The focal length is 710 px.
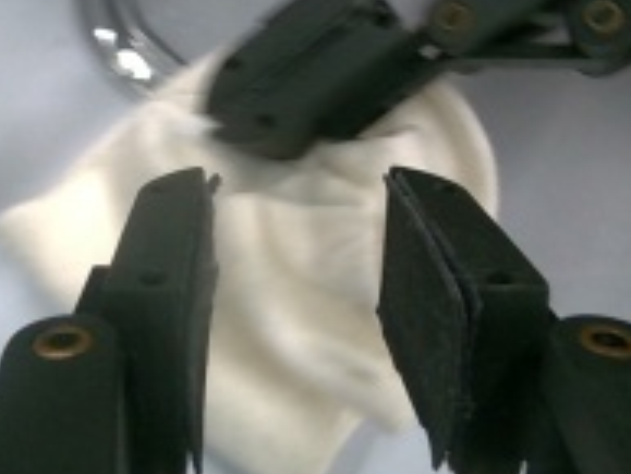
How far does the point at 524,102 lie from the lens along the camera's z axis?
20.3 cm

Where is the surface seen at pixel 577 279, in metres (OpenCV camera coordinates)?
(0.066, 0.010, 0.193)

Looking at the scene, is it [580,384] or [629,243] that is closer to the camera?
[580,384]

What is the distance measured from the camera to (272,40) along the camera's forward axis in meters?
0.120

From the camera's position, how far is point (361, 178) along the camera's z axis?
11.4 cm

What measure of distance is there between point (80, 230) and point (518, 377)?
0.282 ft

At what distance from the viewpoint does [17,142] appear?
0.146 meters

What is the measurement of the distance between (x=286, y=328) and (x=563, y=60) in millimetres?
62

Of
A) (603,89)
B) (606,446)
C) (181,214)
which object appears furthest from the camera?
(603,89)

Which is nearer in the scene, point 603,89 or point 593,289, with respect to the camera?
point 593,289

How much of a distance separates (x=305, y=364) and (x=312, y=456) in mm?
23

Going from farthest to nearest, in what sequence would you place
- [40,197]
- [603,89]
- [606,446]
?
[603,89]
[40,197]
[606,446]

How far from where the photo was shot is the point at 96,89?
0.511 ft

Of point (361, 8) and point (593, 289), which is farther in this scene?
point (593, 289)

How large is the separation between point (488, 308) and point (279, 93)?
0.202 ft

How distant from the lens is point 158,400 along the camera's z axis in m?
0.066

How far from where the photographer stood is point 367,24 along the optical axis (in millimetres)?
120

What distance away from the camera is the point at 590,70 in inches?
4.71

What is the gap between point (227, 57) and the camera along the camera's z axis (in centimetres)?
11.8

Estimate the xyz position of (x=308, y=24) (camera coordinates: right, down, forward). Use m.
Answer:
(-0.001, -0.037, 0.121)

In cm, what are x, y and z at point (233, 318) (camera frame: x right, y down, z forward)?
(-1.4, 1.4, 12.2)

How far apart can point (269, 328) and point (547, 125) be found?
12.0 centimetres

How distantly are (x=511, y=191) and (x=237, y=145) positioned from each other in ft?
0.318
